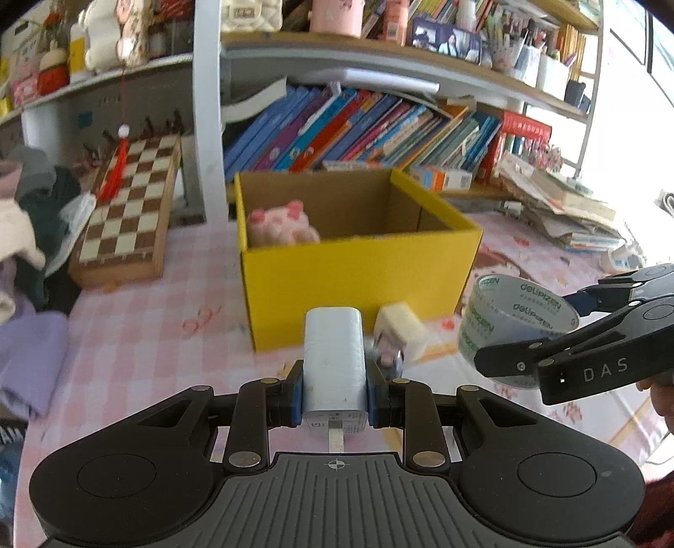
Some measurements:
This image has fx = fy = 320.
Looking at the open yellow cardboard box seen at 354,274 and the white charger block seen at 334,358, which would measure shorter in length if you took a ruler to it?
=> white charger block
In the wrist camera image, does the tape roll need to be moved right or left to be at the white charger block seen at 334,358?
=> left
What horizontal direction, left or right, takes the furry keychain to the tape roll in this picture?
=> right
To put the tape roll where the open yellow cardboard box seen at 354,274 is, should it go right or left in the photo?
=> left
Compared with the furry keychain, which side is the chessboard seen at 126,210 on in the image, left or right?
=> left
